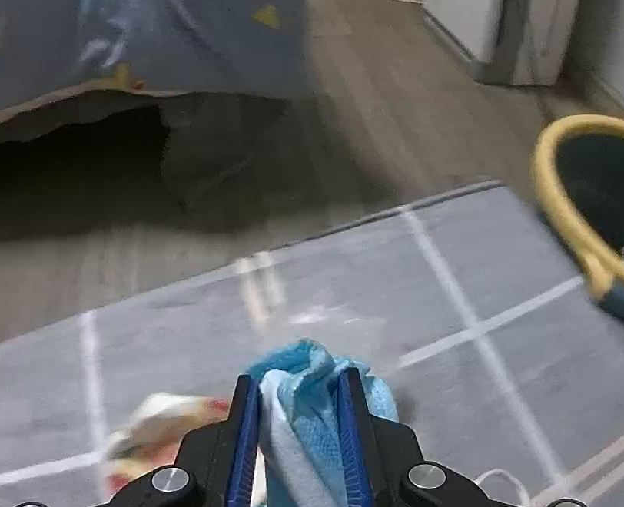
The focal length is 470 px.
Which of these two is further from the camera: the blue mask at <313, 457>, the point at <149, 502>?
Out of the blue mask at <313, 457> and the point at <149, 502>, the one further from the camera is the blue mask at <313, 457>.
Depth difference? the point at <470, 140> vs. the point at <569, 390>. Use cm.
Depth-wise, the point at <470, 140> exceeds the point at <569, 390> by 56.4cm.
Answer this for the image: the point at <47, 163> closer to the camera than the point at <623, 385>? Yes or no?
No
